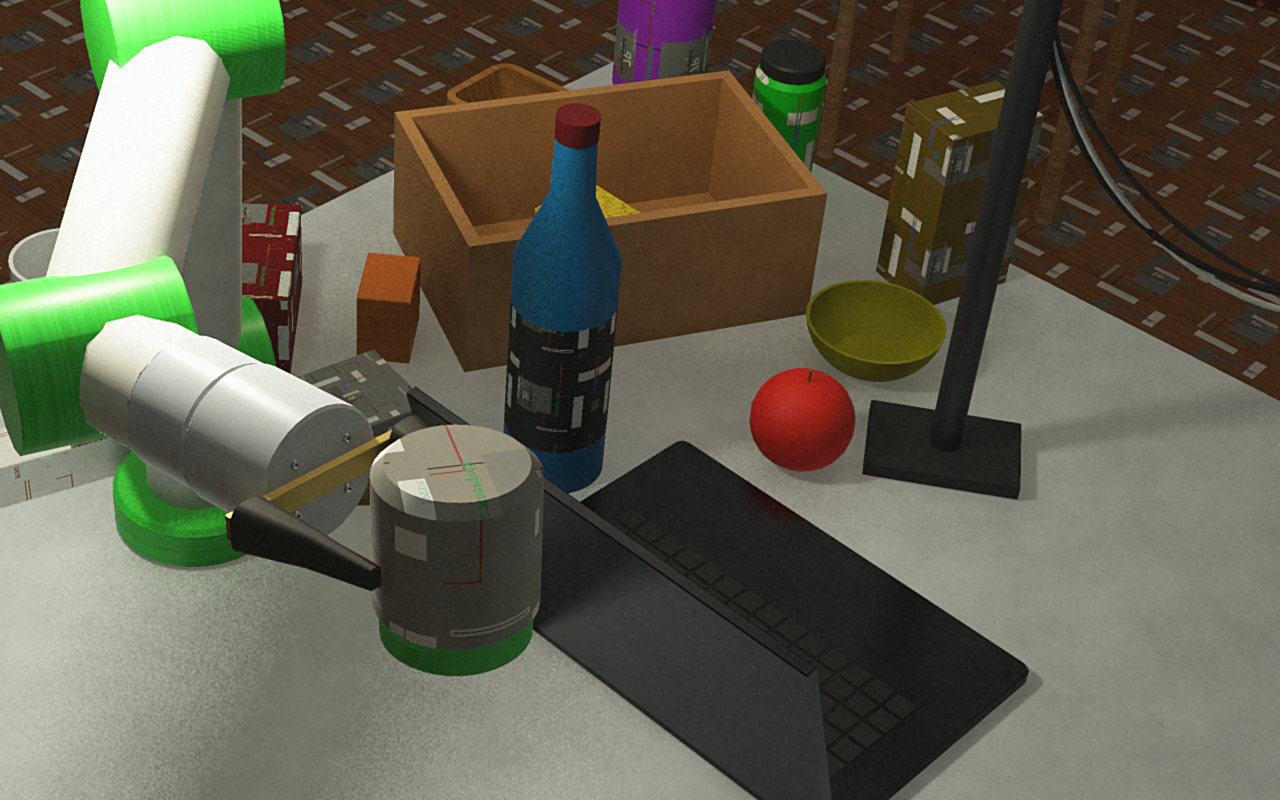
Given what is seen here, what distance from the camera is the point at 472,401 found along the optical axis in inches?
63.93

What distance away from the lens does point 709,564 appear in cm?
148.2

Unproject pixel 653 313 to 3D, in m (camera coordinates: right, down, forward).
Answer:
(0.011, -0.070, 1.687)

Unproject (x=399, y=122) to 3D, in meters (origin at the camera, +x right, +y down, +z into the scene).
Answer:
(-0.196, -0.226, 1.710)

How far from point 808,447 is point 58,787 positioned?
582mm

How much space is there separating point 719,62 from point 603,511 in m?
2.321

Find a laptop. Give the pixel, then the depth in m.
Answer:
(731,669), 1.216 m

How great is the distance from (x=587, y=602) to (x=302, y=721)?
204 millimetres

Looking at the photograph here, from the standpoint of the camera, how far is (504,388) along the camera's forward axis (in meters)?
1.640

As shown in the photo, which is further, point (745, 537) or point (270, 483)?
point (745, 537)

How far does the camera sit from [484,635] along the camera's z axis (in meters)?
0.952

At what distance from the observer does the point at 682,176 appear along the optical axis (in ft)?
6.096

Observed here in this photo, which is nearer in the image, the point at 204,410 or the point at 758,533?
the point at 204,410

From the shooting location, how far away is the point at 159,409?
1033 millimetres

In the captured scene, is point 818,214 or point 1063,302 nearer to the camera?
point 818,214

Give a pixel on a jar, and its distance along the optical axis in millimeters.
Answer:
(456, 548), 924 millimeters

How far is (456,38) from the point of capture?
3.720 meters

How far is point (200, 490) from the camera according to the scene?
1029 millimetres

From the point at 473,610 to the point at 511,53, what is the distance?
284.4 cm
